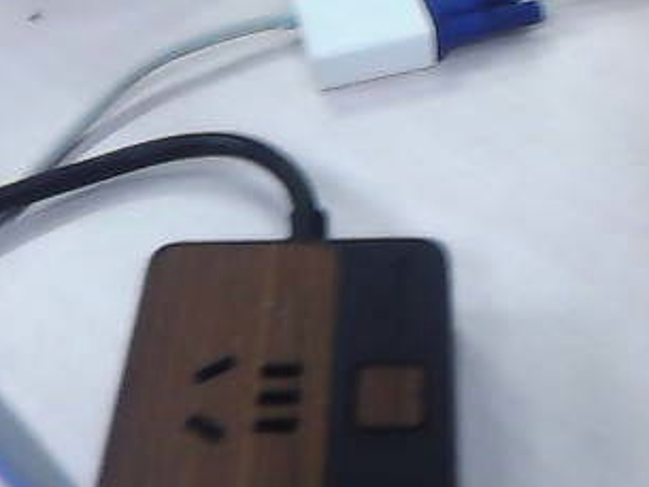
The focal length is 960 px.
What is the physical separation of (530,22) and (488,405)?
11.7 cm

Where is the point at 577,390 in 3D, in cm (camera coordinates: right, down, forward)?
(5.5, 3.2, 20.5)

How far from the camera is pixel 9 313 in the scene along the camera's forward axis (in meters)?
0.234

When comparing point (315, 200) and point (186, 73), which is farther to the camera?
point (186, 73)

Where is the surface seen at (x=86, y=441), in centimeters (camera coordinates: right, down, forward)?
(-5.1, 4.2, 21.3)

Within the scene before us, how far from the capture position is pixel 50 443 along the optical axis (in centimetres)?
21.3

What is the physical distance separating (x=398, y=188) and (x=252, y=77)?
5.8 cm

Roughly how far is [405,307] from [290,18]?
0.418 ft

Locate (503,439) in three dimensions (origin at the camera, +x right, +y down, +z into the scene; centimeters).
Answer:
(3.7, 4.1, 20.1)

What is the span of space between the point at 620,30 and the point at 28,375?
0.178 m

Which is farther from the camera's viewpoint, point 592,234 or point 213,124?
point 213,124

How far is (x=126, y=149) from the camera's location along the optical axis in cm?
25.0

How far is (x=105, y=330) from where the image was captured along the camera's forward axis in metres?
0.228

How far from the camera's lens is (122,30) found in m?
0.287

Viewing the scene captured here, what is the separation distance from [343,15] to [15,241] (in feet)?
0.344

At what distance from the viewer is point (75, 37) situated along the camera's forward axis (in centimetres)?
28.8

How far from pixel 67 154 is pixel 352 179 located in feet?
0.252

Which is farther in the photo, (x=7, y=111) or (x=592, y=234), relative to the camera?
(x=7, y=111)

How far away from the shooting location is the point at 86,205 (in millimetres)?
251

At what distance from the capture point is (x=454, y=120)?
25.3 cm

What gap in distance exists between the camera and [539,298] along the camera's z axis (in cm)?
21.9
